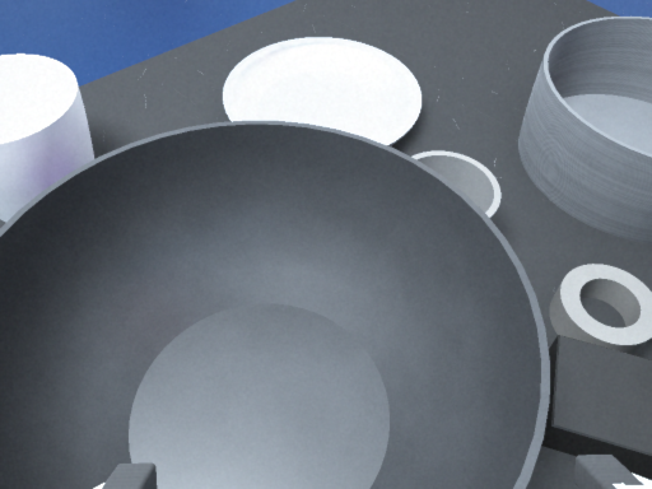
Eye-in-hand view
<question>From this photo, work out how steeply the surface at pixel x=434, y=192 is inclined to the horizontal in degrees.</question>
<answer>89</answer>
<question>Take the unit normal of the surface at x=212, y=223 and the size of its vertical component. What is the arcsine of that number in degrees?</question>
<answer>32</answer>
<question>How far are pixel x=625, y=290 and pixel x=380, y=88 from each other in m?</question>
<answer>0.235</answer>
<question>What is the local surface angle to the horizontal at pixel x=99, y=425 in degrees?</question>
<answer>40</answer>
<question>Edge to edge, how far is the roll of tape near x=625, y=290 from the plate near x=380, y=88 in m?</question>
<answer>0.142</answer>
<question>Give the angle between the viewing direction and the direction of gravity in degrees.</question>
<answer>39</answer>
